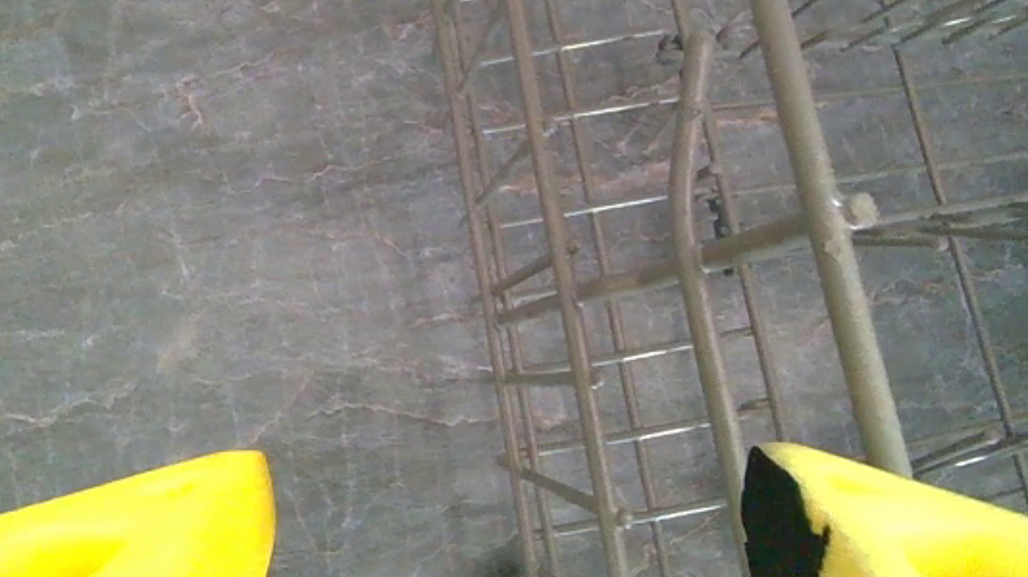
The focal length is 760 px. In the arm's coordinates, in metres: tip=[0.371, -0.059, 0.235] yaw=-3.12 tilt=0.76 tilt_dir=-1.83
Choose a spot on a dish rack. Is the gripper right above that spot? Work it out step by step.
Dish rack: pixel (903, 89)
Spot straight below the gripper: (371, 438)
Error right in the picture ≈ 0.271 m
Error up in the picture ≈ 0.172 m
Picture right, in the arm's axes = (cos(yaw), sin(yaw)) = (cos(-3.12), sin(-3.12)) = (-1.000, -0.022)
Picture up, in the arm's axes = (-sin(yaw), cos(yaw)) = (0.022, -1.000)
Move = error right × picture right + error up × picture up = 0.271 × (-1.000, -0.022) + 0.172 × (0.022, -1.000) = (-0.267, -0.178) m
Goal = tip + move = (0.371, -0.059) + (-0.267, -0.178) = (0.104, -0.237) m
Length of the move = √((-0.267)² + (-0.178)²) = 0.321 m
Lined up (within 0.02 m)? 0.321 ≥ 0.02, so no
